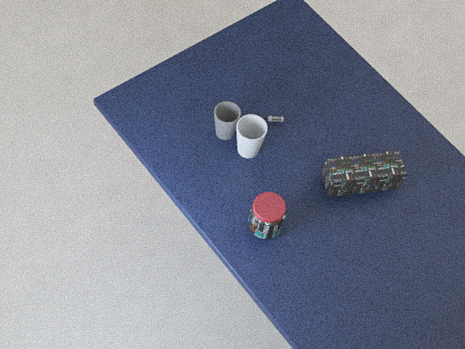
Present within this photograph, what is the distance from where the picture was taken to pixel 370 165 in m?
1.973

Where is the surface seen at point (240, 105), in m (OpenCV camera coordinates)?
(0.023, -0.187, 2.128)

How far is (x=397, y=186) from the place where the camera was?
2019 mm

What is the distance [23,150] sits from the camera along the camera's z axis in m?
2.853

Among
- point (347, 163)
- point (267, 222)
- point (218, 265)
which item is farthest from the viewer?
point (218, 265)

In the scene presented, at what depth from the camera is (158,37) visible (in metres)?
3.174

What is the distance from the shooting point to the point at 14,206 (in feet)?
8.966

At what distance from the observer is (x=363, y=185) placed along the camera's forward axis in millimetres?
1979

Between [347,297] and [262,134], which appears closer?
[347,297]

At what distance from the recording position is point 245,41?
224.5 cm

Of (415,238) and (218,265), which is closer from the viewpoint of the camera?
(415,238)

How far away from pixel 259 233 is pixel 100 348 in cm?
87.6

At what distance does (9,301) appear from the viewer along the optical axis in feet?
8.387

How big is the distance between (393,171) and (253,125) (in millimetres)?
372

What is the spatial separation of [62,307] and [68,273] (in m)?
0.119

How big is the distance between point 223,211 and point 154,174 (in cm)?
20.4

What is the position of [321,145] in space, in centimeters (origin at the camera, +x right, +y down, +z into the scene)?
(23.7, -7.6, 208.3)

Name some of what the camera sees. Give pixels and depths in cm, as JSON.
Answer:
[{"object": "cup", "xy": [250, 131], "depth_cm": 203.7}]
